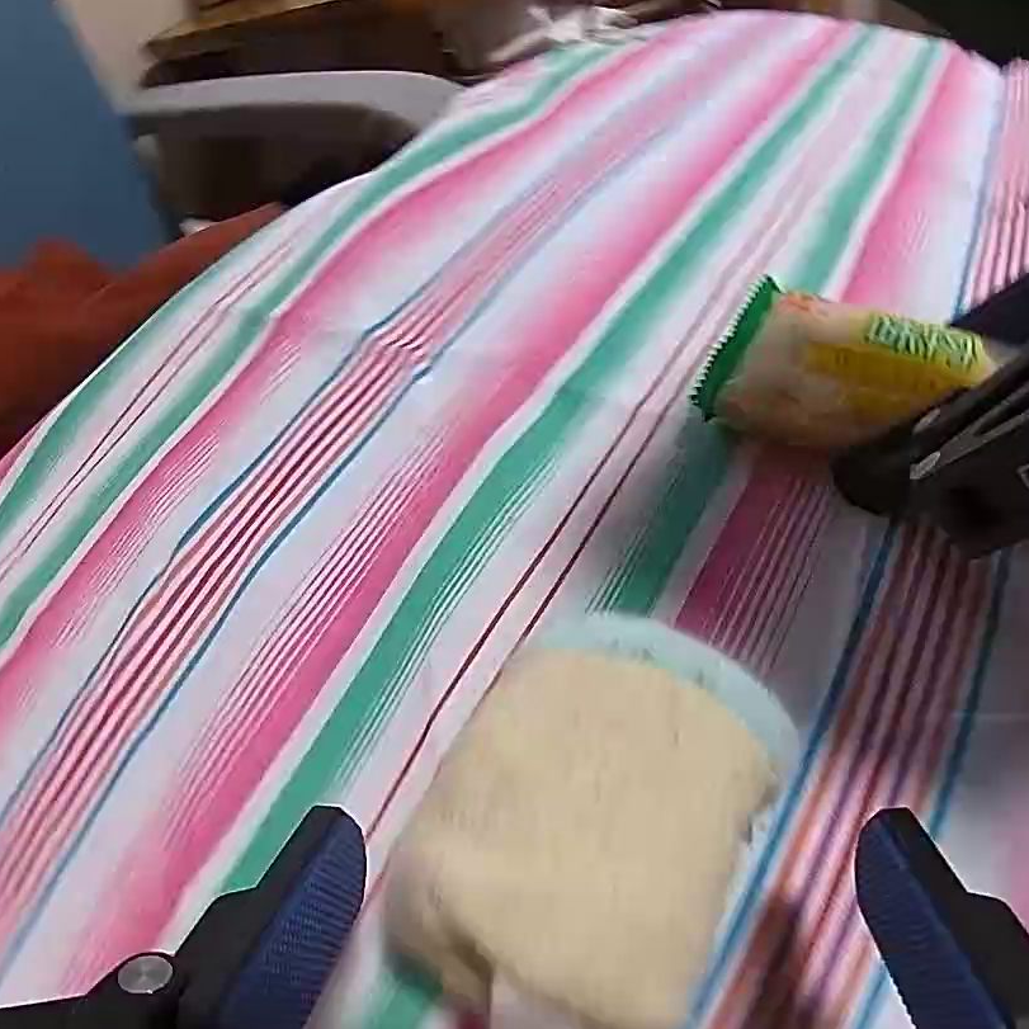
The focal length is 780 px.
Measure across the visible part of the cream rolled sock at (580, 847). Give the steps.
Real size ≈ 5.3 cm
Edges: (435, 770), (724, 924)
Size in pixels = √((724 - 435)² + (924 - 770)²) = 327 px
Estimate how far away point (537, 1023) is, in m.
0.105
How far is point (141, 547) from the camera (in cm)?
20.6
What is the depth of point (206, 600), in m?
0.194
